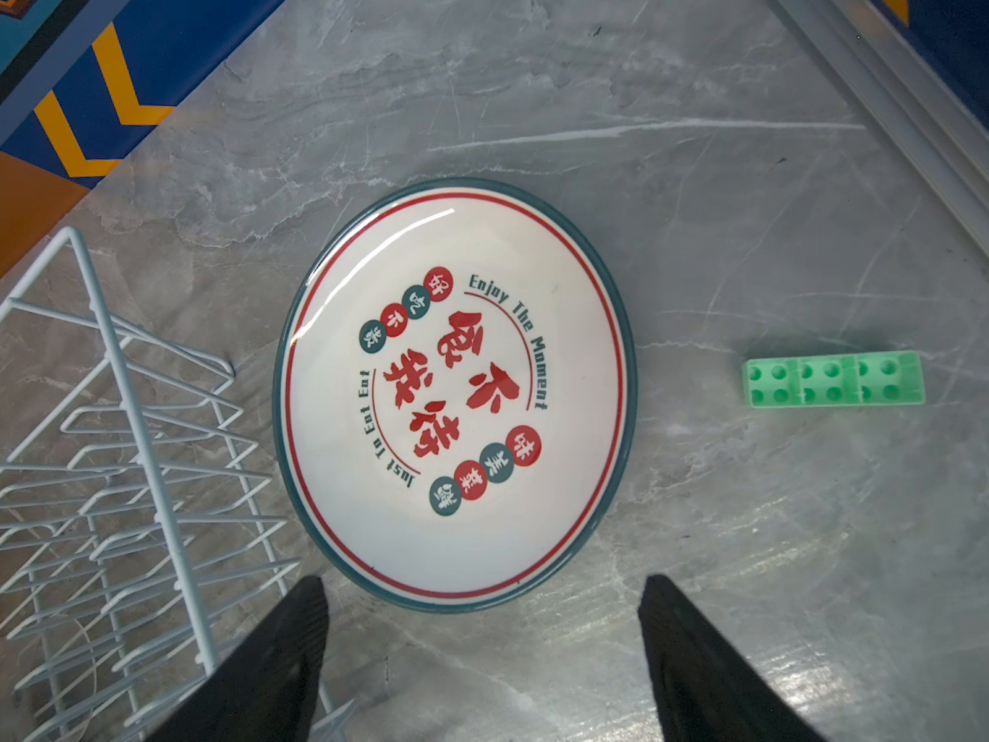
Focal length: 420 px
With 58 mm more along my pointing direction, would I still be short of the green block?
yes
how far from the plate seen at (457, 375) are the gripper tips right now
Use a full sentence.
From the end effector fingertips to the plate it is 136 mm.
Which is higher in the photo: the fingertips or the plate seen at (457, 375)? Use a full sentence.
In the photo, the plate seen at (457, 375) appears higher than the fingertips.
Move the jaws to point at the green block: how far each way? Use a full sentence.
For a straight-on approach to the green block, shift the end effector 152 mm to the right and 4 mm up.
